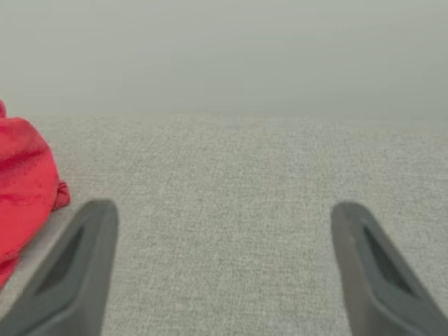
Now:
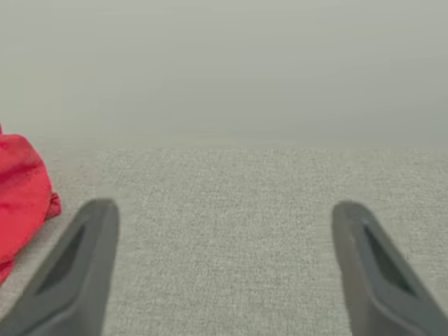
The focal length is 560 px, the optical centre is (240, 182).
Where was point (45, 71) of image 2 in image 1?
[56, 45]
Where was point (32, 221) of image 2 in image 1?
[37, 213]
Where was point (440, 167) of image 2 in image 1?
out of view
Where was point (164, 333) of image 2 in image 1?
out of view
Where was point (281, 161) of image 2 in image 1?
[310, 143]
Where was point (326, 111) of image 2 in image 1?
[352, 85]
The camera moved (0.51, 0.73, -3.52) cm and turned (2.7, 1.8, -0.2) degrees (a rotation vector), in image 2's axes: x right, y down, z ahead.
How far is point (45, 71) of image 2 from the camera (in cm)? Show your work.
Same point in image 1: (56, 45)
Lens distortion: small
Corrected for the turn = (56, 45) rotated by (-2.7, -1.8, 0.2) degrees = (39, 71)
Disparity in x = 39 - 45 = -6 px, too small to triangulate
Depth by eye ≈ 75.9 cm
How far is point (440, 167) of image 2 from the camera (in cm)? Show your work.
Same point in image 1: out of view, so can't triangulate
Depth by eye ≈ 40.2 cm
